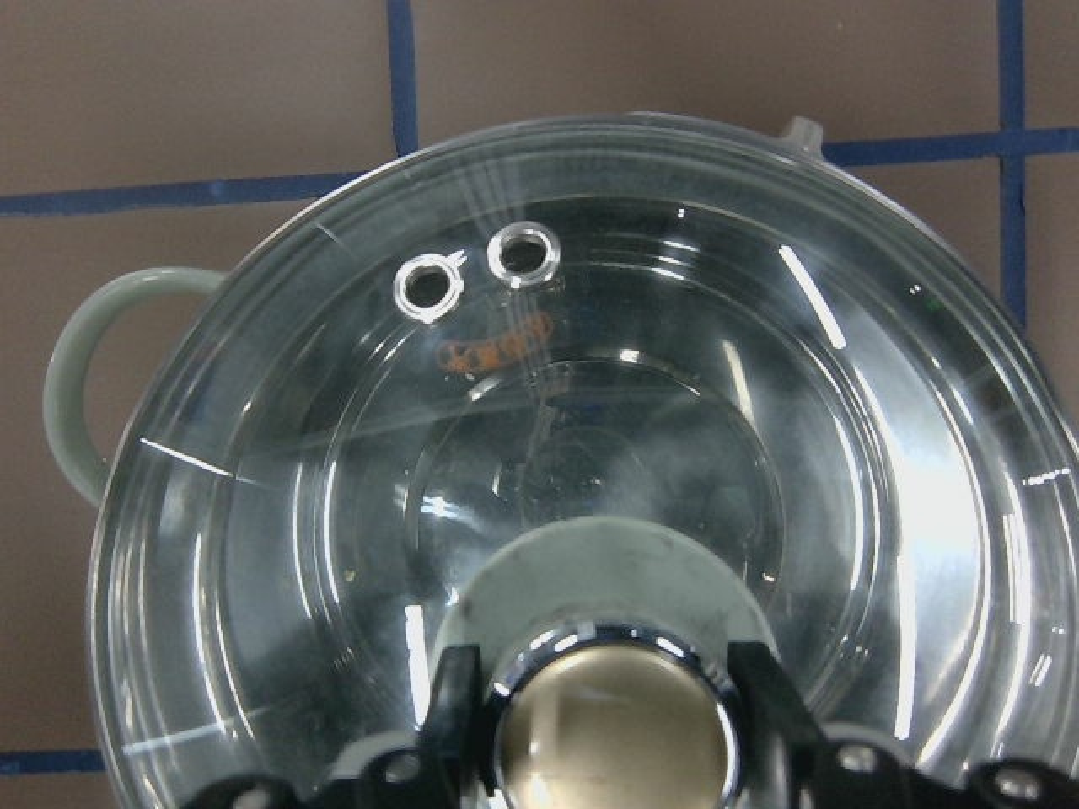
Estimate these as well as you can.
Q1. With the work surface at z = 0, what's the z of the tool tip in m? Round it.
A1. about 0.16 m

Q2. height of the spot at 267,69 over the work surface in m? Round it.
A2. about 0.00 m

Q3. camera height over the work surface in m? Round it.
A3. about 0.32 m

